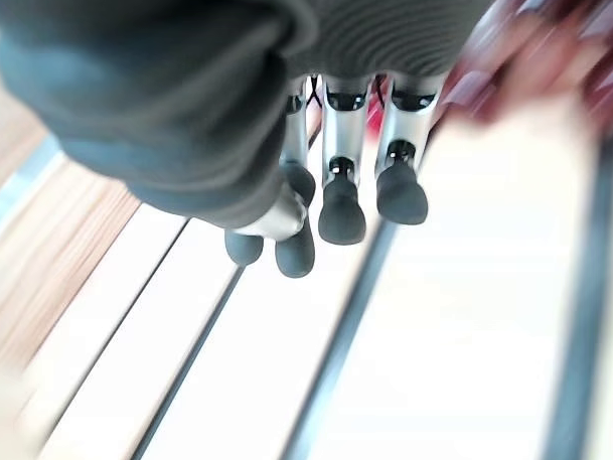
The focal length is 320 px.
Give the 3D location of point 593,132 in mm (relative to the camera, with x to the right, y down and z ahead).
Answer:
(178, -60, 206)

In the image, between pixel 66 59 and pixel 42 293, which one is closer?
pixel 66 59

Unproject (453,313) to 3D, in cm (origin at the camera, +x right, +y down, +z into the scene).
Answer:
(8.5, 4.9, 18.6)

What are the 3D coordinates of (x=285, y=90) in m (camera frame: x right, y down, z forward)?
(-0.004, -0.027, 0.064)

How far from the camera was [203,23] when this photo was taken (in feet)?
0.143

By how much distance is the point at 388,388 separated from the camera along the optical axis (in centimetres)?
17.7

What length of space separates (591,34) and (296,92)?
0.655ft

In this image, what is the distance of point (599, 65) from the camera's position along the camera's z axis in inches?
7.75

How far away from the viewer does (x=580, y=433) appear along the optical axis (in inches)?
5.99

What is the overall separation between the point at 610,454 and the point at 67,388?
0.992ft

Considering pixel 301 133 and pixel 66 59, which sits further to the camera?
pixel 301 133

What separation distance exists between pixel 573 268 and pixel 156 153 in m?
0.222

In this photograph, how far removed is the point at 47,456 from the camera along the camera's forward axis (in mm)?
184

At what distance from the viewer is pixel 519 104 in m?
0.216

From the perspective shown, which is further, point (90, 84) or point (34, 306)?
point (34, 306)

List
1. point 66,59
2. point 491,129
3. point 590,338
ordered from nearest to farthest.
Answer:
point 66,59
point 590,338
point 491,129

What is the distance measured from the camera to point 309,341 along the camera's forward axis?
0.633ft

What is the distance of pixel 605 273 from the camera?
179 mm

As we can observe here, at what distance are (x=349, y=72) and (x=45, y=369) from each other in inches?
10.08

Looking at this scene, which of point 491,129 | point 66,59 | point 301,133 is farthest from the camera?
point 491,129

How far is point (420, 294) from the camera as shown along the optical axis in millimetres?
193

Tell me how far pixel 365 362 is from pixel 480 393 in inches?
2.37

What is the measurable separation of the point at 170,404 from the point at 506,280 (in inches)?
8.57
